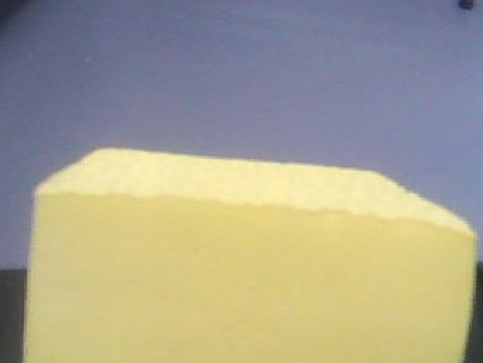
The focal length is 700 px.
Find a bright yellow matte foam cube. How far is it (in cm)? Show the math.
Location: (245, 324)
Opposite edges: (28, 314), (465, 341)
Apparent size = sqrt((465 - 28)^2 + (341 - 314)^2) = 438 px
Real size ≈ 5.4 cm
Distance from the camera = focal length * real size / apparent size = 700 * 5.4 / 438 = 8.6 cm
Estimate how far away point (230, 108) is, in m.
1.97
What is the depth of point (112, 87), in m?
2.04
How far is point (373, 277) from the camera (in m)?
0.08
